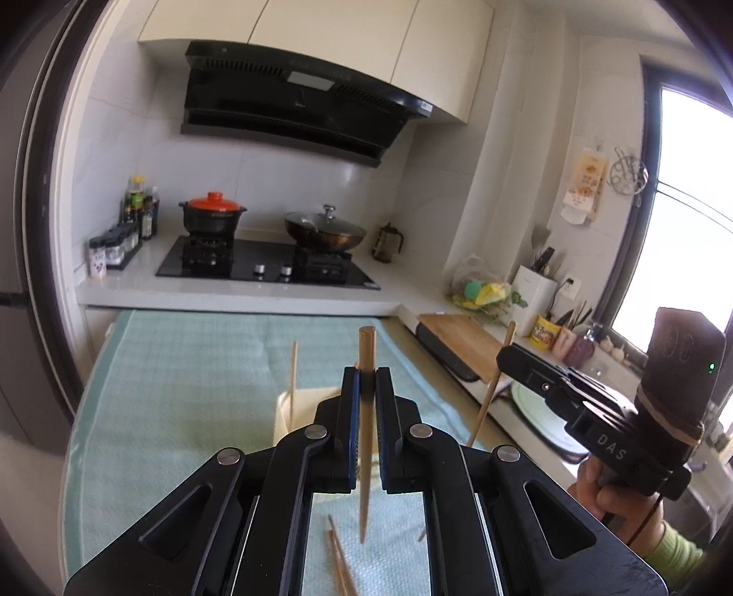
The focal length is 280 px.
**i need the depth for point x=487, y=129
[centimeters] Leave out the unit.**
85.3

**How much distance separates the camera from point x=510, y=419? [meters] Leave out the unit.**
0.534

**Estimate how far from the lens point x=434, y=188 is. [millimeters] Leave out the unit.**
1126

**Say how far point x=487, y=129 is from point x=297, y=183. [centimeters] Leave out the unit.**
83.2

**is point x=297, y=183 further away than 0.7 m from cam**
Yes

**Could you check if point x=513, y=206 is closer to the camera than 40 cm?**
No

